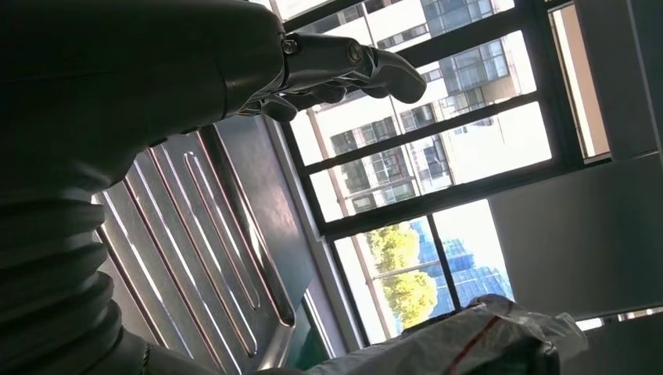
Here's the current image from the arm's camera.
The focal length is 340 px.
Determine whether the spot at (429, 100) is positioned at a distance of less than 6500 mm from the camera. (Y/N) Y
